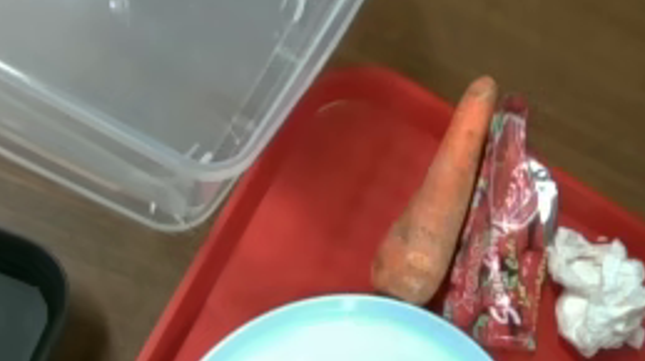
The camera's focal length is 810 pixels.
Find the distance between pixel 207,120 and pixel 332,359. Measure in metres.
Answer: around 0.133 m
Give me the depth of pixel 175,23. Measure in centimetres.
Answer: around 43.1 cm
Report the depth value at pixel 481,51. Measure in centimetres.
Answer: around 47.7 cm
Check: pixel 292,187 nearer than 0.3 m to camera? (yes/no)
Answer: no
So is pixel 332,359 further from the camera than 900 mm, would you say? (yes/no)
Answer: no
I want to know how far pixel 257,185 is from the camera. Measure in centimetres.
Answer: around 40.9 cm
